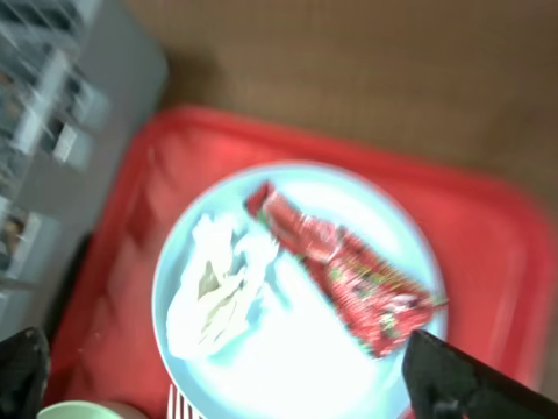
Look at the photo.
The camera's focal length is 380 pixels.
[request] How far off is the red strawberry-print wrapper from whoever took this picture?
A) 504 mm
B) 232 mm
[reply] B
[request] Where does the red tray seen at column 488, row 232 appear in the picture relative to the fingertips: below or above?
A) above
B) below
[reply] A
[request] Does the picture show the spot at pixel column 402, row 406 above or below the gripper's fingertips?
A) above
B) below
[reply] B
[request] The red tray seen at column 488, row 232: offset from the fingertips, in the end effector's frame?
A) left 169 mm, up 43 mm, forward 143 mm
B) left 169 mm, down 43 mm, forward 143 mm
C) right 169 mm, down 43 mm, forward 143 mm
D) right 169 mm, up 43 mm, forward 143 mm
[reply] C
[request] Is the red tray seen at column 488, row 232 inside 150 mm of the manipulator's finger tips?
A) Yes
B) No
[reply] B
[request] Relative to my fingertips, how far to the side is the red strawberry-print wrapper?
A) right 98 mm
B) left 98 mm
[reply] A
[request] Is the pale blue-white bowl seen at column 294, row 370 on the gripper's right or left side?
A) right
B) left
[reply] A
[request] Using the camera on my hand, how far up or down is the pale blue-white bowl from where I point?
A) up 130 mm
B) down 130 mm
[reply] B
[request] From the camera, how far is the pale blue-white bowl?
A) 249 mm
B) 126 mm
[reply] A
